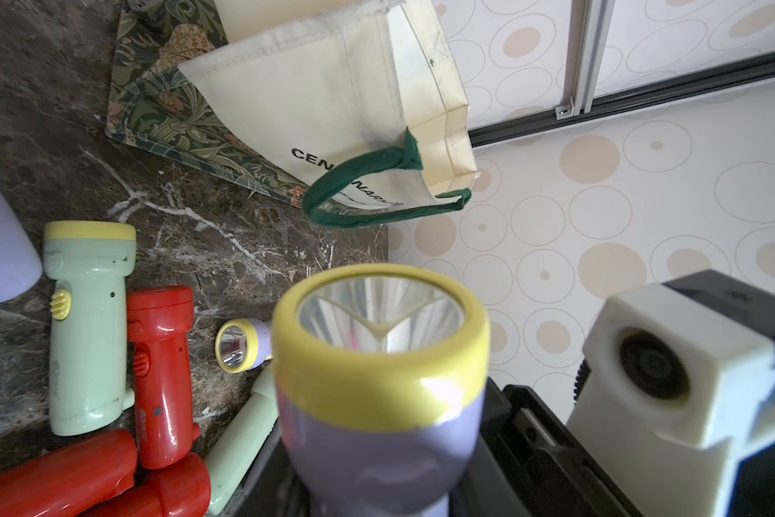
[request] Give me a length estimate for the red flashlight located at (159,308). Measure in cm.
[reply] About 12.1 centimeters
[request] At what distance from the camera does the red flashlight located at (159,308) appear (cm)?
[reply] About 22.4 centimeters
